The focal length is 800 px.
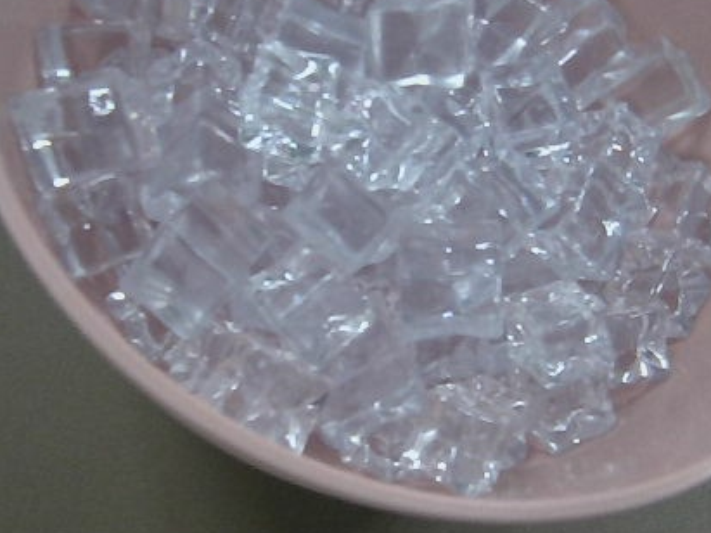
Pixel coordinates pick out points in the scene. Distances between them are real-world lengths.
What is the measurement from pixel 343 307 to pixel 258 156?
41 mm

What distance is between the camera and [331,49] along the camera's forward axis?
207 millimetres

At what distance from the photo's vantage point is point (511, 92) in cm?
21.8

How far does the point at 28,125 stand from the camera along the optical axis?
16.7 centimetres

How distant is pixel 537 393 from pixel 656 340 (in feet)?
0.13

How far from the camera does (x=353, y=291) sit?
18.5cm

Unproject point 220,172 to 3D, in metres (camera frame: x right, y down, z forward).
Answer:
(-0.031, -0.022, 0.186)

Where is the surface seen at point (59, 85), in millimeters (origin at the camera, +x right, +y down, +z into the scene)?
(-65, -40, 179)

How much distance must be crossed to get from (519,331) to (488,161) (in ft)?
0.15

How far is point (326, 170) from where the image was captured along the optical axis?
192mm

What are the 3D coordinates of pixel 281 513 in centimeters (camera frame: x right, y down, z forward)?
(-2.1, 6.8, 21.9)

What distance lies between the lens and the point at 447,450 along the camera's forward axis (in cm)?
18.0

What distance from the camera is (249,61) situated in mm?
201

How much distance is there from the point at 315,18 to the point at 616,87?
88mm

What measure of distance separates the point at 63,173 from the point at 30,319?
0.07 m

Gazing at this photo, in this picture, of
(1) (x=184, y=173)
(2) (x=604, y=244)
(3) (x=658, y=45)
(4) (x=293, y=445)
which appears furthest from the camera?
(3) (x=658, y=45)

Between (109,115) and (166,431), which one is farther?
(166,431)

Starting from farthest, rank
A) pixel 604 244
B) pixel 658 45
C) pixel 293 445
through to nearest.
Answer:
pixel 658 45 → pixel 604 244 → pixel 293 445

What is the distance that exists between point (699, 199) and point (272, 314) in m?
0.12

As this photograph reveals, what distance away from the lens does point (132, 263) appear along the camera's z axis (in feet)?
0.58

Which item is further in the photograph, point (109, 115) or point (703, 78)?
point (703, 78)

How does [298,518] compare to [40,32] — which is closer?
[40,32]

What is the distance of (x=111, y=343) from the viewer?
0.13m
